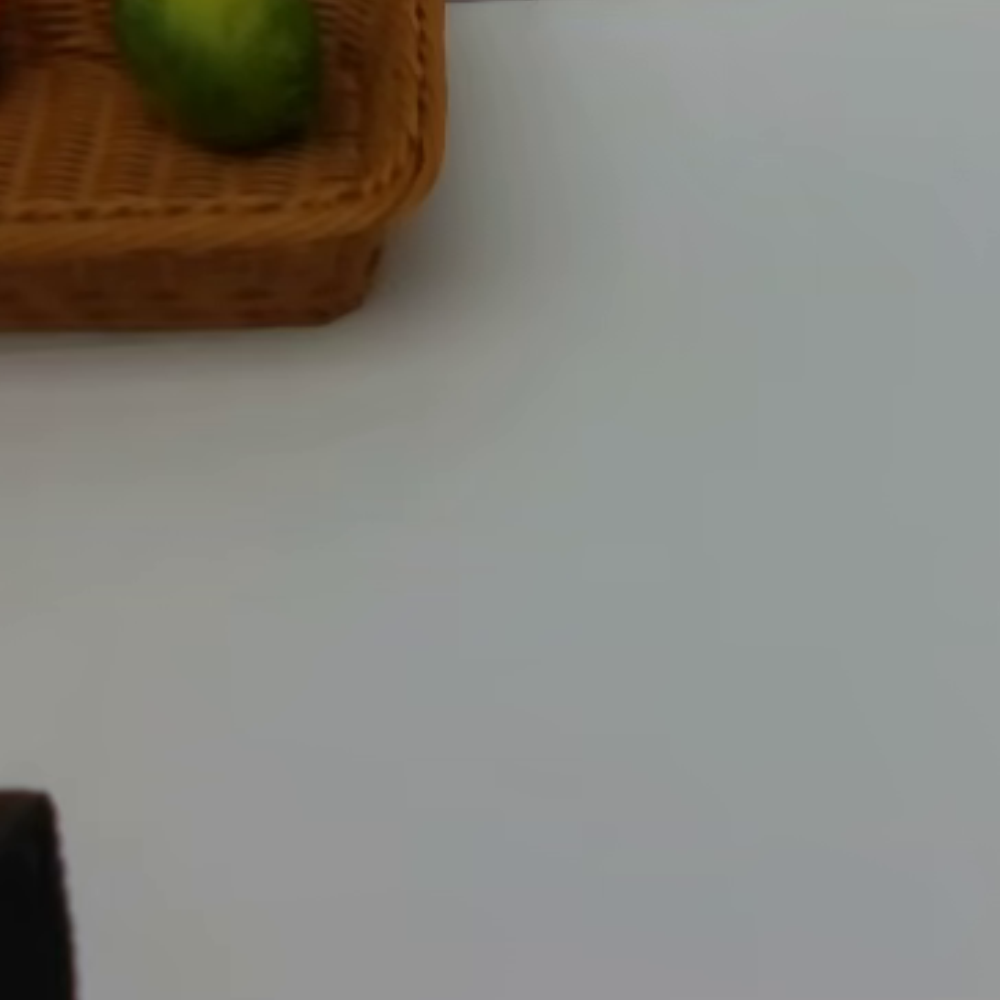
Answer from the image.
[request] Tell the distance of the fingers tips to the tan basket at (64,207). I need it in centimeters.
[reply] 40.1 centimeters
